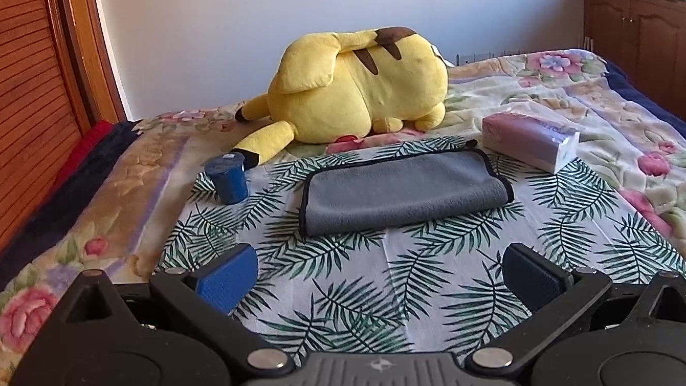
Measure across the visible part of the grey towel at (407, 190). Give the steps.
Physical span ≈ 28.4 cm
Edge pixels: (301, 205), (500, 177)
Apparent span = √((500 − 301)² + (205 − 177)²) = 201 px
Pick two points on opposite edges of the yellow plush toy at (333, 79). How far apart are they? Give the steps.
Physical span ≈ 21.7 cm
Edge pixels: (324, 32), (345, 135)
Apparent span = √((345 − 324)² + (135 − 32)²) = 105 px
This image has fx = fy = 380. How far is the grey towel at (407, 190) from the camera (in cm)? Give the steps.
Depth = focal length × physical span / apparent span = 380 × 28.4 / 201 = 53.7 cm
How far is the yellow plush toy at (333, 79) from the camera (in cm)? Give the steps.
Depth = focal length × physical span / apparent span = 380 × 21.7 / 105 = 78.5 cm
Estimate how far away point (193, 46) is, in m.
1.61
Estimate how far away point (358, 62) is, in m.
0.77
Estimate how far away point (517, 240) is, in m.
0.44
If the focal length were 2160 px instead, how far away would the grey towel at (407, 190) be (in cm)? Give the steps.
Depth = focal length × physical span / apparent span = 2160 × 28.4 / 201 = 305.2 cm
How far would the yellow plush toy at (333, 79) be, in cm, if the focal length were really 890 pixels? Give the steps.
Depth = focal length × physical span / apparent span = 890 × 21.7 / 105 = 183.9 cm
